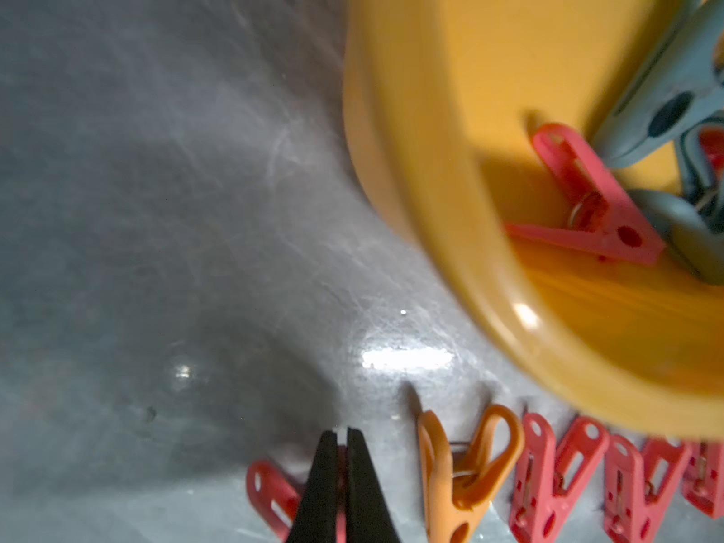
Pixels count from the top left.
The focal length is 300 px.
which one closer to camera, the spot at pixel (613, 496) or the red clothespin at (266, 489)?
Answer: the red clothespin at (266, 489)
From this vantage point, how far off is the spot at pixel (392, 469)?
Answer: 11.3 cm
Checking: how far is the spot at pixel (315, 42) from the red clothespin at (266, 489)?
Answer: 12.1 cm
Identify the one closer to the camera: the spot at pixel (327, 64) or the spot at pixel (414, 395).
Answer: the spot at pixel (327, 64)
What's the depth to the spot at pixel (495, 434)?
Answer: 11.9 cm
